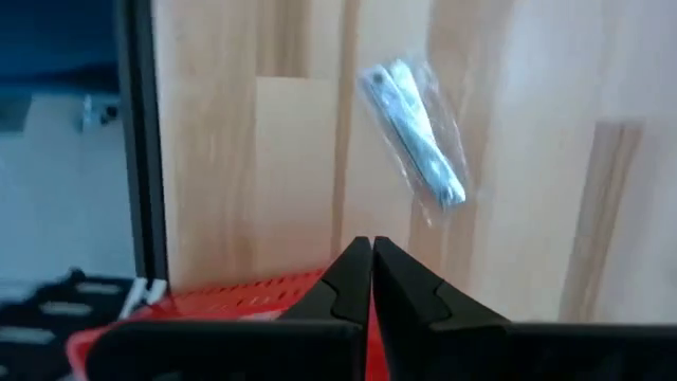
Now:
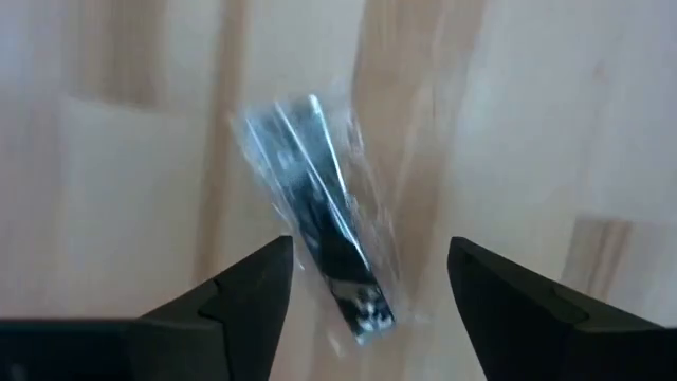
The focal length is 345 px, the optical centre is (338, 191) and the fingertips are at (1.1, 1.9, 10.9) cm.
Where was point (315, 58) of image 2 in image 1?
[403, 32]
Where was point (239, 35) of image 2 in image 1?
[354, 23]
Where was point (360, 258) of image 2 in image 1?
[440, 156]
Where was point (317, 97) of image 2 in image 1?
[406, 58]
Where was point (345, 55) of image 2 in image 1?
[422, 27]
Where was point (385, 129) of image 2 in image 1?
[451, 73]
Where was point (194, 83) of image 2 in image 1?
[327, 58]
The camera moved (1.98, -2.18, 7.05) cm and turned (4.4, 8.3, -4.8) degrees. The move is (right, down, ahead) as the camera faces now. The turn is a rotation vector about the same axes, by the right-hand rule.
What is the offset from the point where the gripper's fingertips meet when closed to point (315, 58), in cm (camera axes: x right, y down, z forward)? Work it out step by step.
Same point in image 1: (403, 32)
Lens distortion: small
With the camera's turn undone = (403, 32) rotated by (-4.4, -8.3, 4.8) degrees = (362, 69)
Parallax in x = 362 - 315 = 47 px
Pixels from centre = 362 - 338 = 24 px
Depth = (focal length * move right - pixels from centre * move ahead) / parallax = (345 * 1.98 - 24 * 7.05) / 47 = (683.1 - 169.2) / 47 = 513.9 / 47 = 10.9 cm
Right of the camera = (x - centre x) * depth / focal length = (315 - 338) * 10.9 / 345 = -0.7 cm
Down from the camera = (y - centre y) * depth / focal length = (58 - 191) * 10.9 / 345 = -4.2 cm
Offset = (right, down, depth) - fingertips = (-0.7, -4.2, 10.9) - (1.1, 1.9, 10.9) = (-1.8, -6.1, 0.0) cm
Would the fingertips close on that exact spot? no
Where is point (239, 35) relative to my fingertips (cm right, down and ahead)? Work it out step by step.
Same point in image 1: (354, 23)
Lens distortion: small
With the camera's turn undone = (354, 23) rotated by (-4.4, -8.3, 4.8) degrees = (317, 54)
Parallax in x = 317 - 239 = 78 px
Pixels from centre = 317 - 338 = -21 px
Depth = (focal length * move right - pixels from centre * move ahead) / parallax = (345 * 1.98 - (-21) * 7.05) / 78 = (683.1 - (-148.05)) / 78 = 831.15 / 78 = 10.7 cm
Right of the camera = (x - centre x) * depth / focal length = (239 - 338) * 10.7 / 345 = -3.1 cm
Down from the camera = (y - centre y) * depth / focal length = (35 - 191) * 10.7 / 345 = -4.8 cm
Offset = (right, down, depth) - fingertips = (-3.1, -4.8, 10.7) - (1.1, 1.9, 10.9) = (-4.2, -6.7, -0.2) cm
Would the fingertips close on that exact spot? no
